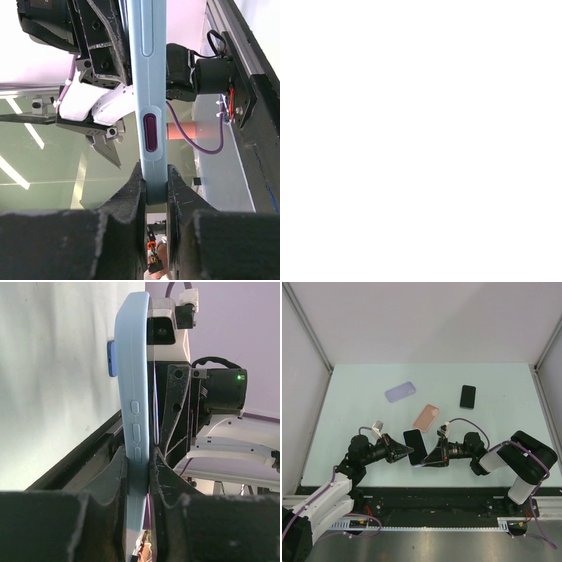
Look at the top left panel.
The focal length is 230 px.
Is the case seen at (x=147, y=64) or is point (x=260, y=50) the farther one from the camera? point (x=260, y=50)
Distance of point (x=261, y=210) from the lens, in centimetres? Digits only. 29.9
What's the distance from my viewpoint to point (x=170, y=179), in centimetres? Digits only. 11.1
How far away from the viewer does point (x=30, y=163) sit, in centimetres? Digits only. 157.4
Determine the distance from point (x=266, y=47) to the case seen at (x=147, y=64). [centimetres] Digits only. 26.4
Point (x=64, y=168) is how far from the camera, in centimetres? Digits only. 159.5
